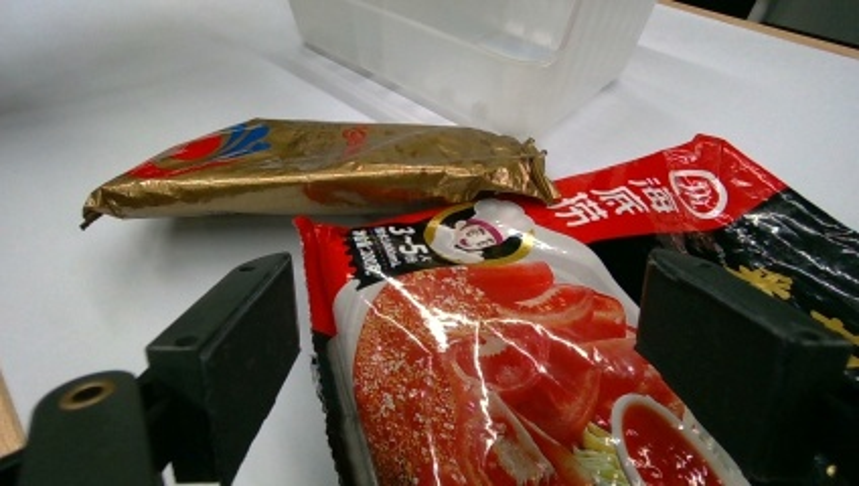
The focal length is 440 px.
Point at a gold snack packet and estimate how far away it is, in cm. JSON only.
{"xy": [270, 167], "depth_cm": 17.5}
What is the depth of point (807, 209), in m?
0.172
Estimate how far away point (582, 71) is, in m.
0.238
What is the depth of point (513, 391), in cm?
11.8
